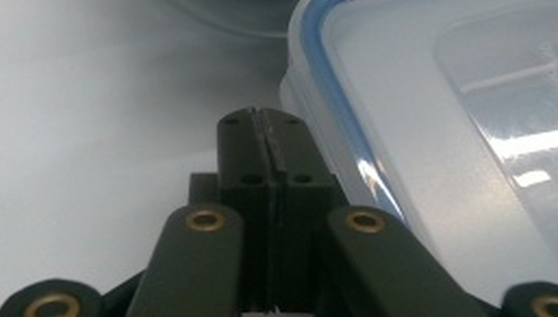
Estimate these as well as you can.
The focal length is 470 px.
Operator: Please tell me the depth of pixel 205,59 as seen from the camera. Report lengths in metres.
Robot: That's 0.175 m.
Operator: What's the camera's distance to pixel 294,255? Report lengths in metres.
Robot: I'd say 0.088 m.
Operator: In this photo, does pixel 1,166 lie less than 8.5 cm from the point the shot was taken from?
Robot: no
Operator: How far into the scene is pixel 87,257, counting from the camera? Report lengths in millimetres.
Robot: It's 138 mm away.
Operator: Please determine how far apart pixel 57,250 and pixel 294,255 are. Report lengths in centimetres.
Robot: Estimated: 8.6 cm.
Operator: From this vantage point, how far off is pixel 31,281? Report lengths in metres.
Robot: It's roughly 0.134 m from the lens.
